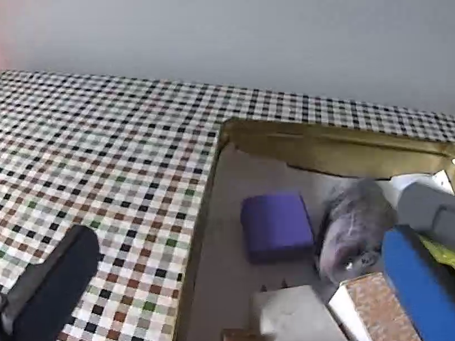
Relative to the white charger plug @ (x=303, y=330), is the gold tin @ (x=339, y=148) closer to or farther from the camera? -> Farther.
Would the gripper, opening to 0.02 m, be wide enough for the purple block @ (x=278, y=227)? -> No.
The white charger plug @ (x=303, y=330) stays where it is. Does the gold tin @ (x=339, y=148) need to move up or down in the image to get there? -> Down.
What is the camera-frame offset (left/right, up/down, forward/back) of the gold tin @ (x=339, y=148) relative to the purple block @ (x=278, y=227)? -> 0.053 m to the right, 0.041 m up and 0.060 m forward.
